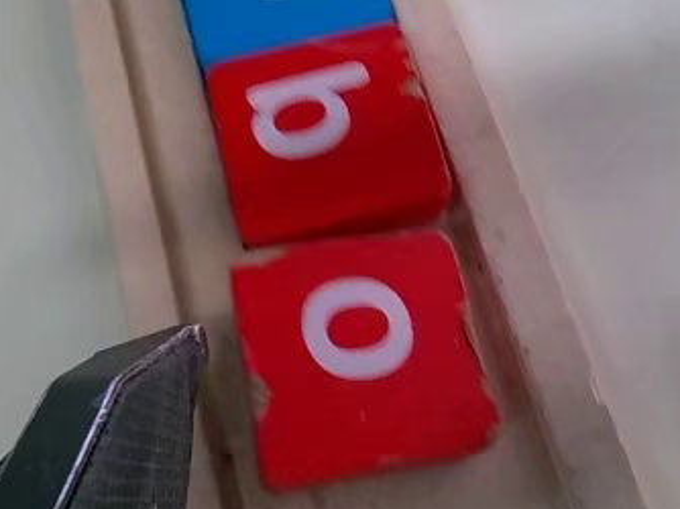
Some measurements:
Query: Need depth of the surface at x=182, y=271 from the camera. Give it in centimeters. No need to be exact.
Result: 11 cm.
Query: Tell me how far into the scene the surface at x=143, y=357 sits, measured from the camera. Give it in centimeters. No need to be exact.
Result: 9 cm.
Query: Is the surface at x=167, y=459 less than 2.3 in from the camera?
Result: No.
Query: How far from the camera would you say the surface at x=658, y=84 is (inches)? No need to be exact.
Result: 5 in.
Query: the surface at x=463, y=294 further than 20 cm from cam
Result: No.
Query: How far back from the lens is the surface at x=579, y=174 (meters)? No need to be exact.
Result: 0.12 m.
